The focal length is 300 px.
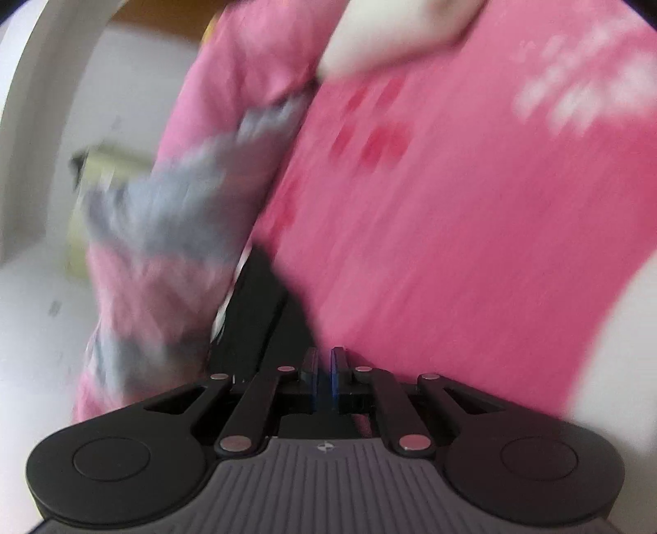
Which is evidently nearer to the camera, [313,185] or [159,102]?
[313,185]

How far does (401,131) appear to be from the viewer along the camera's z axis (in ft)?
0.64

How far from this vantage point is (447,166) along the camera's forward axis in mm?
139

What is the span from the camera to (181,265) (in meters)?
0.53

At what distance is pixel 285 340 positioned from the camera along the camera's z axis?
10.02 inches

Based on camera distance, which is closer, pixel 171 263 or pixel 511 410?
pixel 511 410

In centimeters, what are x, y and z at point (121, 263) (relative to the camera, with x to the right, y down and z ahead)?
(-40.2, -3.8, 50.9)

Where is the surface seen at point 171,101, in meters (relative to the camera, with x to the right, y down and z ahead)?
(-1.222, -1.422, 1.897)

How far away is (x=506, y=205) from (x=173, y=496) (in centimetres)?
12.9

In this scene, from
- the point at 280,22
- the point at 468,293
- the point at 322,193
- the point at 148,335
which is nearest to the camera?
the point at 468,293

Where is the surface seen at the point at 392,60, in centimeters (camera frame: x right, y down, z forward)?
(6.3, -21.1, 23.5)

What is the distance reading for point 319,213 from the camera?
29.0 centimetres

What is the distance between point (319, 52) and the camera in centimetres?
44.0

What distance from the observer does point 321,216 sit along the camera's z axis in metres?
0.28

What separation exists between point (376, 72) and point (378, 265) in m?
0.25

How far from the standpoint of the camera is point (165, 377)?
1.764ft

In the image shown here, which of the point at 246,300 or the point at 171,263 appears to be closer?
the point at 246,300

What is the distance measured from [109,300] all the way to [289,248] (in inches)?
16.77

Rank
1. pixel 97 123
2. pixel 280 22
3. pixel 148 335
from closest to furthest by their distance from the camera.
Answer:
1. pixel 280 22
2. pixel 148 335
3. pixel 97 123

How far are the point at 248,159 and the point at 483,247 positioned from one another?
1.491ft

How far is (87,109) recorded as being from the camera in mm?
1660

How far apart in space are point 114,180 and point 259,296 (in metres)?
0.49

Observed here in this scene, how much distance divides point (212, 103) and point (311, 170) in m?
0.31
